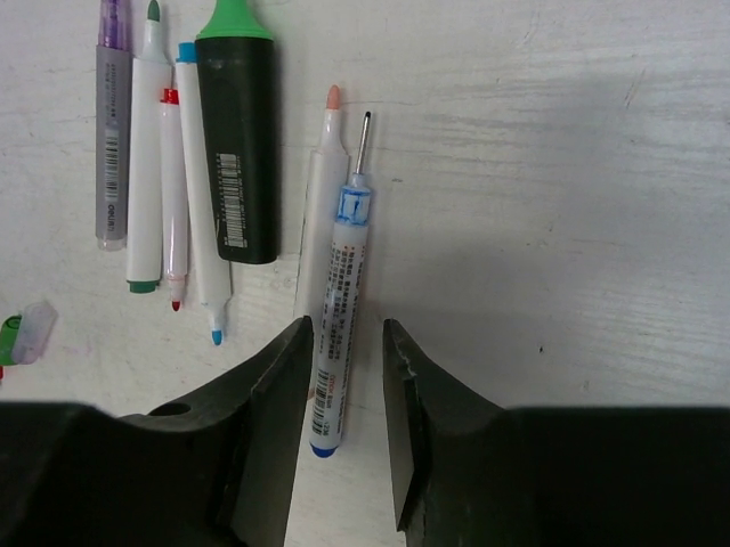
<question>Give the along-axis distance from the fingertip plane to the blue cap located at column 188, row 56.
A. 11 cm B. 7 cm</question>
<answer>B</answer>
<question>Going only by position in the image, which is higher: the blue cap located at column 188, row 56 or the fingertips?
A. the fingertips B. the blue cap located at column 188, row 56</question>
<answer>B</answer>
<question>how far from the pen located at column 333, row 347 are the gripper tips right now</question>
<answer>1 cm.</answer>
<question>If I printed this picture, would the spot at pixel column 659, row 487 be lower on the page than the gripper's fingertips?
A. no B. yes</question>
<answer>B</answer>
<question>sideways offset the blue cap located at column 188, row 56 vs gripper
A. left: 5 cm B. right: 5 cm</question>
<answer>A</answer>
